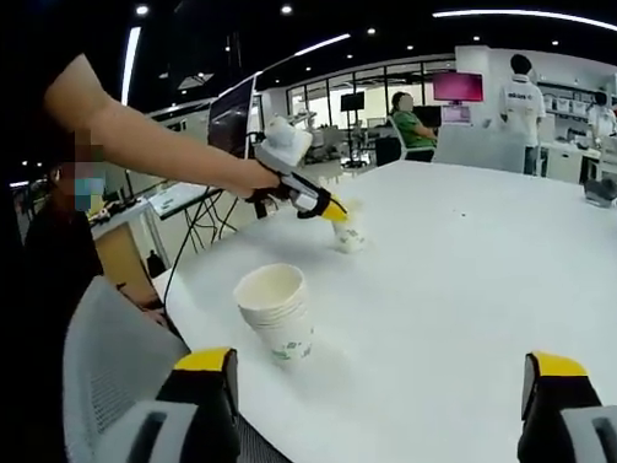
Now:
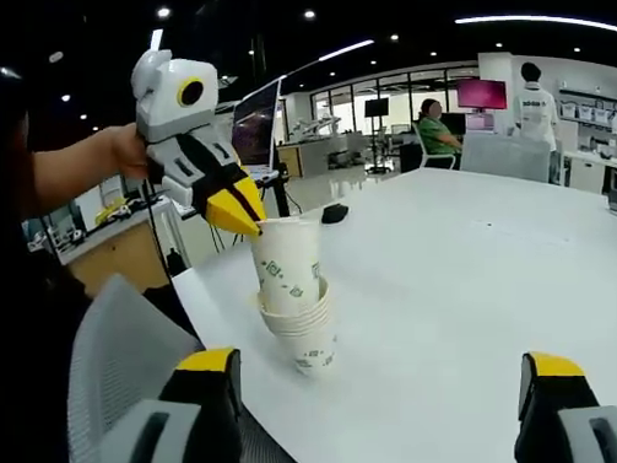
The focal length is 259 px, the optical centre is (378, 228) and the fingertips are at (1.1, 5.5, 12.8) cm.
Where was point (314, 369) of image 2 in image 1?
[293, 361]
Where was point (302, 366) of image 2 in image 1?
[281, 359]
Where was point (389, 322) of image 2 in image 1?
[368, 314]
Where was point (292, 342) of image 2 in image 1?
[270, 334]
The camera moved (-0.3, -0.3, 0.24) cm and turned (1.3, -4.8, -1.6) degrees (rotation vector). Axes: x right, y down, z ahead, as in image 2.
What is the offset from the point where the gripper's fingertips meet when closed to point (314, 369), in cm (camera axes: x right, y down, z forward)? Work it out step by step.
Same point in image 1: (293, 361)
Lens distortion: too large to triangulate
Estimated depth ≈ 24.6 cm
Right of the camera ≈ -6.9 cm
Down from the camera ≈ 15.3 cm
From the fingertips = (right, down, depth) - fingertips = (-6.9, 15.3, 24.6) - (1.1, 5.5, 12.8) = (-8.0, 9.8, 11.8) cm
If I closed now, would that point be between the fingertips? no
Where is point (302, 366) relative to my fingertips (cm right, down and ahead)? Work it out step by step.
Same point in image 1: (281, 359)
Lens distortion: too large to triangulate
Estimated depth ≈ 24.1 cm
Right of the camera ≈ -8.2 cm
Down from the camera ≈ 14.8 cm
From the fingertips = (right, down, depth) - fingertips = (-8.2, 14.8, 24.1) - (1.1, 5.5, 12.8) = (-9.3, 9.3, 11.3) cm
If I closed now, would that point be between the fingertips? no
